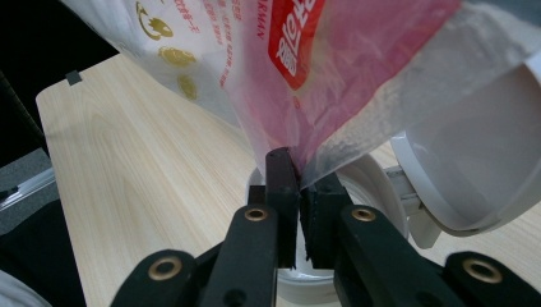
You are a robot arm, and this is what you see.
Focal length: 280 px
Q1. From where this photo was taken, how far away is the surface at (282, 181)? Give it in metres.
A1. approx. 0.083 metres

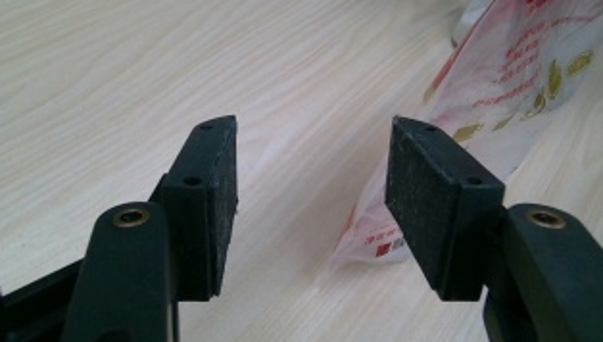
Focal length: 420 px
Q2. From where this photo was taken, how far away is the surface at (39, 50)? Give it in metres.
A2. approx. 0.281 metres

